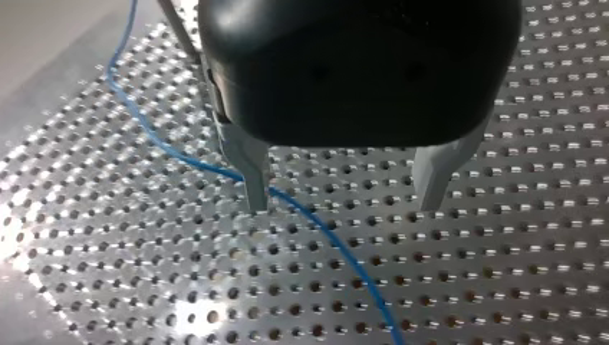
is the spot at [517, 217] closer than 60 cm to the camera Yes.
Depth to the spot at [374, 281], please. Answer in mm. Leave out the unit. 290
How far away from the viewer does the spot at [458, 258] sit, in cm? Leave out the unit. 28.8
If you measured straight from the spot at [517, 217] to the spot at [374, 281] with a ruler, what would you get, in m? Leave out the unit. 0.105
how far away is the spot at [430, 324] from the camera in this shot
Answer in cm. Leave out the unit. 27.6
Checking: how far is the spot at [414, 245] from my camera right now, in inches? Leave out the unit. 11.6
